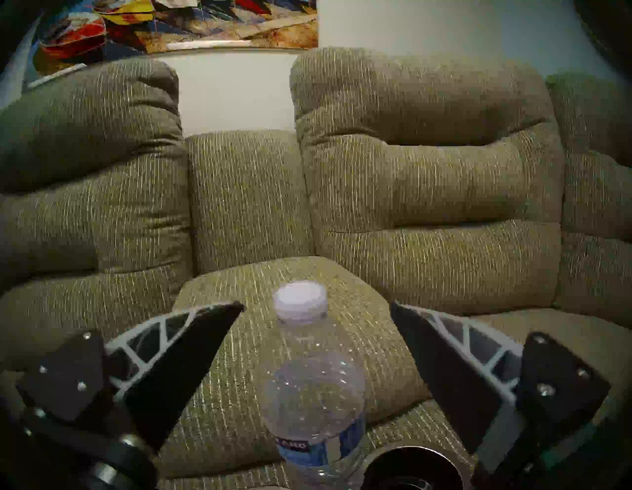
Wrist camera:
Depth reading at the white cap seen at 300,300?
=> 4.7 in
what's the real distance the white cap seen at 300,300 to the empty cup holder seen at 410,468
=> 8.8 in
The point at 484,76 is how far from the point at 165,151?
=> 29.8 in
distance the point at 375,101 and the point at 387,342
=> 19.8 in
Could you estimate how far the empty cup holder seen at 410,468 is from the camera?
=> 7.3 in
